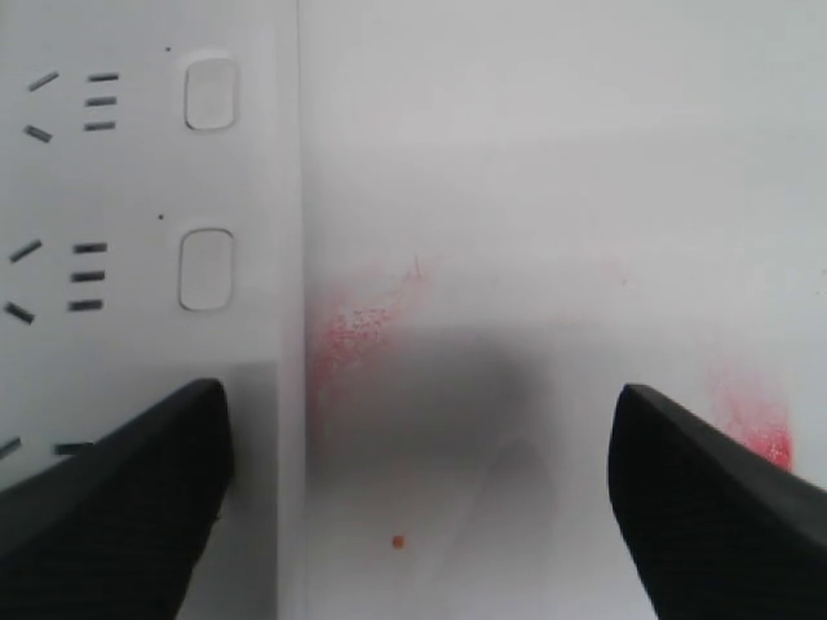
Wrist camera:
pointing line of jaws within 0.041 m of the strip located at <144, 193>
True or false?
=> false
How far is it, along the gripper's heading, from the fingertips to the strip located at <144, 193>, in meters? Tell me briefly.
=> The strip located at <144, 193> is 0.038 m ahead.
